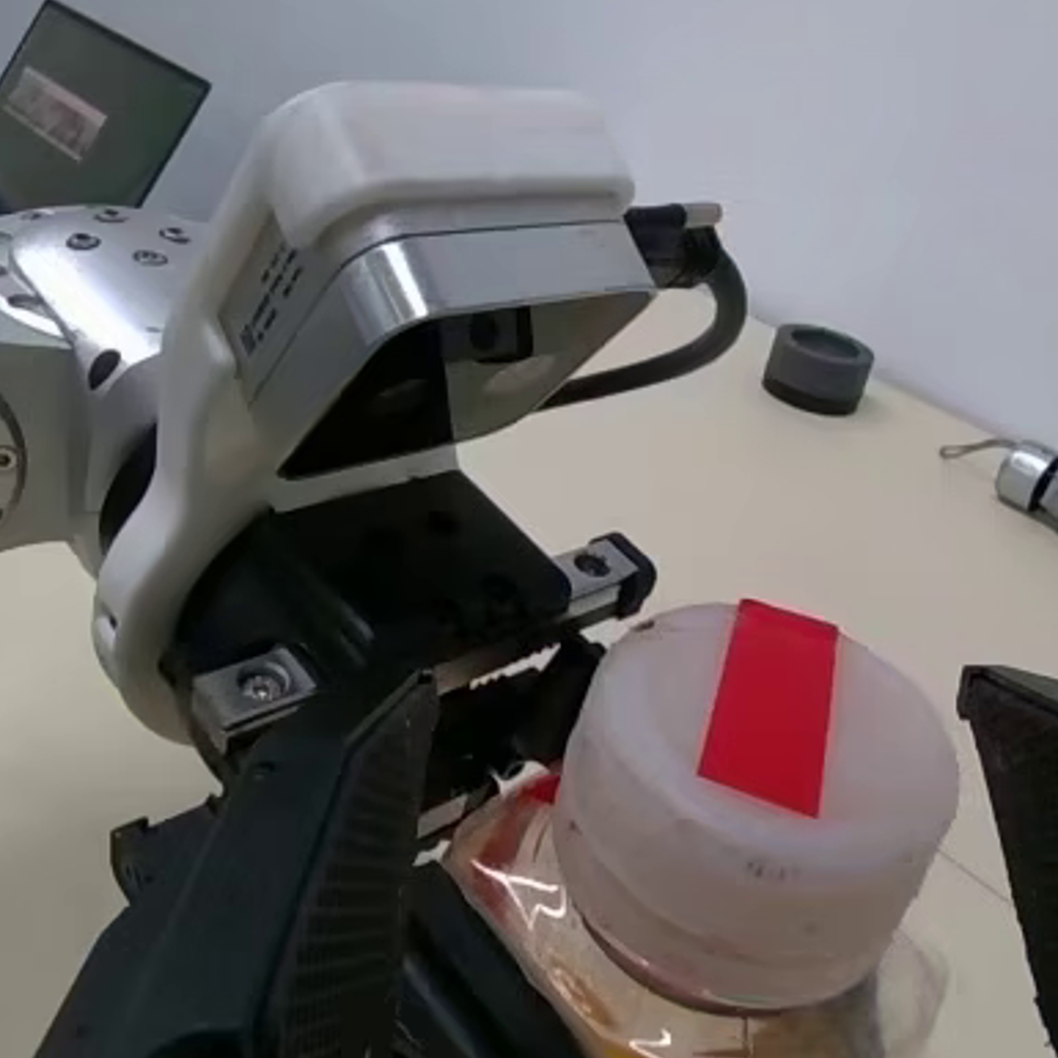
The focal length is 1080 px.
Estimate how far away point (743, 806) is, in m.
0.11
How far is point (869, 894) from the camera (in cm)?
10.8
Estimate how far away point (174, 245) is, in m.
0.22
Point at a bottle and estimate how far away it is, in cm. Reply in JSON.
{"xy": [704, 927], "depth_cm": 10.9}
